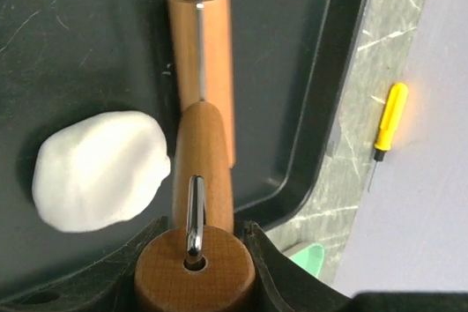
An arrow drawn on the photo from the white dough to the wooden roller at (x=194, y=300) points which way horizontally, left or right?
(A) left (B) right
(B) right
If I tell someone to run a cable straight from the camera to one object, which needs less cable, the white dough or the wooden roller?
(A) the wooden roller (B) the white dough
(A) the wooden roller
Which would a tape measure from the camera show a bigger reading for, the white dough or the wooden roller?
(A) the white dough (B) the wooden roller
(A) the white dough
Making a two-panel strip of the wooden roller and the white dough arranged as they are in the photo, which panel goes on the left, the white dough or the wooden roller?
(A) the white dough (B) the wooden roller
(A) the white dough
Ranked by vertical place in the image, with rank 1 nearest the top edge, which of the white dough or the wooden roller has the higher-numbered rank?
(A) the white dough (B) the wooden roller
(B) the wooden roller
